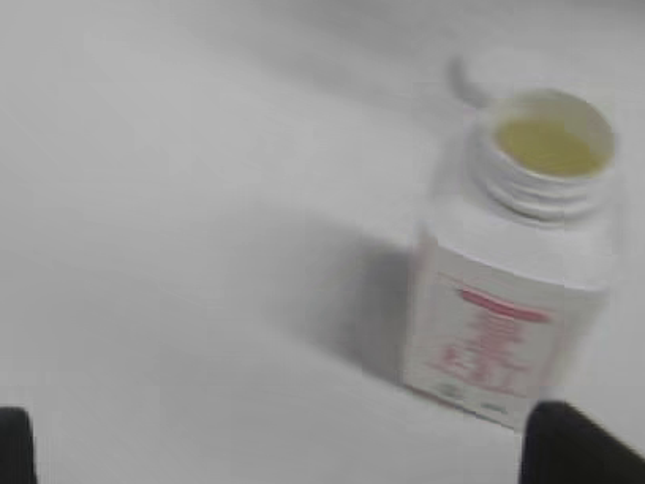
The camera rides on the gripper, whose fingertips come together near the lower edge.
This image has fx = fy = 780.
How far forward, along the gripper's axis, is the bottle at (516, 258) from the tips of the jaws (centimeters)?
10.8 cm

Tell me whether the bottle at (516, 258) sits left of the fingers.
nope

